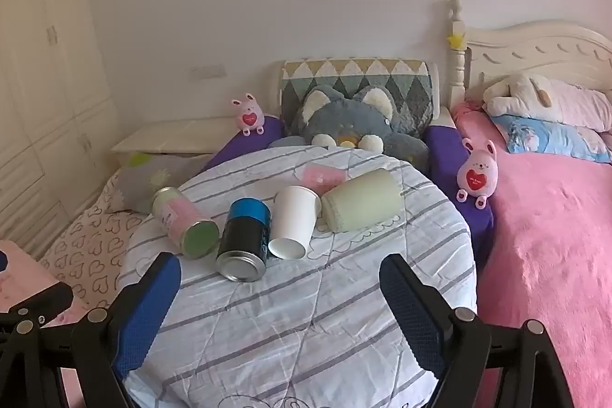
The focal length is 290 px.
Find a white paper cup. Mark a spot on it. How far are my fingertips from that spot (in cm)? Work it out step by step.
Where the fingertips would meet: at (280, 259), depth ≈ 12.9 cm
White paper cup: at (297, 205), depth ≈ 39.9 cm
Forward = object depth - fingertip depth = 39.9 - 12.9 = 27.0 cm
Right of the fingertips ≈ 2.6 cm
Down from the fingertips ≈ -0.2 cm
Total distance = sqrt(forward^2 + right^2 + down^2) = sqrt(27.0^2 + 2.6^2 + (-0.2)^2) = 27.1 cm
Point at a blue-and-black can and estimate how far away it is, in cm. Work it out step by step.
Location: (243, 245)
Edge pixels: (221, 237), (268, 242)
Apparent span = sqrt((268 - 221)^2 + (242 - 237)^2) = 47 px
Physical span ≈ 6.1 cm
Distance from the camera = focal length * physical span / apparent span = 290 * 6.1 / 47 = 37.6 cm
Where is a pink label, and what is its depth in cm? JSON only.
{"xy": [179, 214], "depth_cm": 41.0}
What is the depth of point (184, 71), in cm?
160.8
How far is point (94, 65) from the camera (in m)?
1.711
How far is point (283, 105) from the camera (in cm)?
126.3
